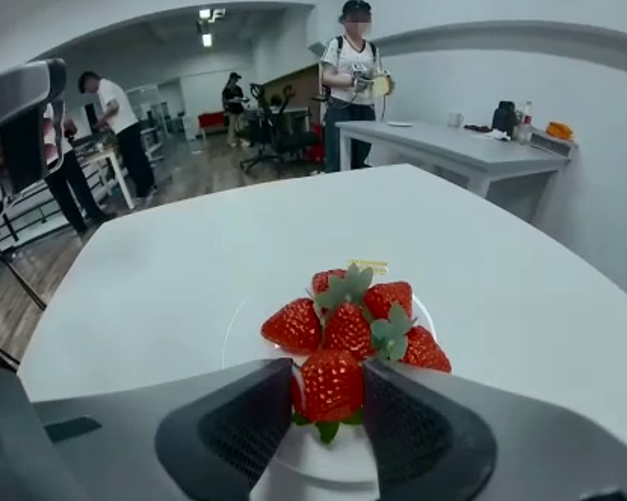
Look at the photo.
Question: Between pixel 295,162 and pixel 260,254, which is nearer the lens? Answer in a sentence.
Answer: Of pixel 260,254 and pixel 295,162, the shallower in depth is pixel 260,254.

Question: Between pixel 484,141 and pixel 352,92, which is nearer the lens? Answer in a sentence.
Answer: Of pixel 352,92 and pixel 484,141, the shallower in depth is pixel 484,141.

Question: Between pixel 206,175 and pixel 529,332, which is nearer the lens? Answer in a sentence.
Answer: Of pixel 529,332 and pixel 206,175, the shallower in depth is pixel 529,332.

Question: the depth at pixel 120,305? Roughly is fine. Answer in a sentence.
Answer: The z-distance from the camera to pixel 120,305 is 8 inches.

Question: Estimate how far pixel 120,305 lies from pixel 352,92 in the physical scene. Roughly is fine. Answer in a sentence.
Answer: The real-world distance between pixel 352,92 and pixel 120,305 is approximately 67 inches.

